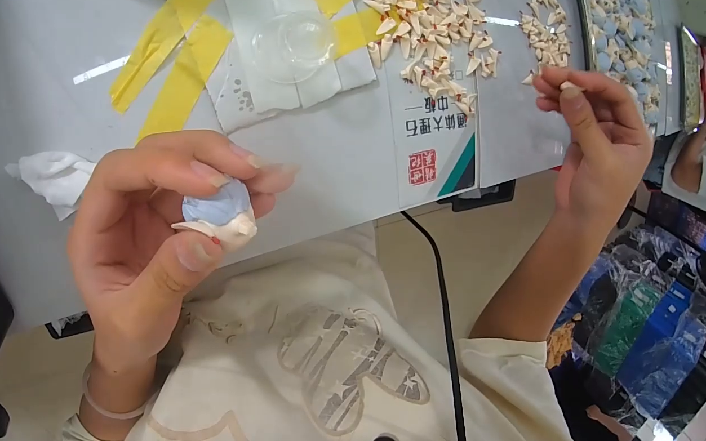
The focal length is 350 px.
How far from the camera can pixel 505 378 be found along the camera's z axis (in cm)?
24.9

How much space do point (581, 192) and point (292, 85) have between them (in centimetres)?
18.8

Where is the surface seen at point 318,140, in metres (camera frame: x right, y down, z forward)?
(-0.019, -0.045, 0.193)

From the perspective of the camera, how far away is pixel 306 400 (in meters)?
0.196

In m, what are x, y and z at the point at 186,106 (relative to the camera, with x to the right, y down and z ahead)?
(-0.080, -0.058, 0.151)

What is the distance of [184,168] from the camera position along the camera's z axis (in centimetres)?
9.4

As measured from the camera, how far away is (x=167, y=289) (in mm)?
106

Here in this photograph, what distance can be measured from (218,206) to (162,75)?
90 mm

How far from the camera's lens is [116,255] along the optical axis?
114mm

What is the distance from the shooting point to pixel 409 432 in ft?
0.596

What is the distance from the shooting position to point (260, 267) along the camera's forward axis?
0.964ft

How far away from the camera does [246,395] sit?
0.627ft

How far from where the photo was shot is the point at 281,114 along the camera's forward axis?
175 mm

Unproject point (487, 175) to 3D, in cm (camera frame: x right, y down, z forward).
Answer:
(10.5, -3.6, 25.4)

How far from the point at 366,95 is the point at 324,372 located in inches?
6.97
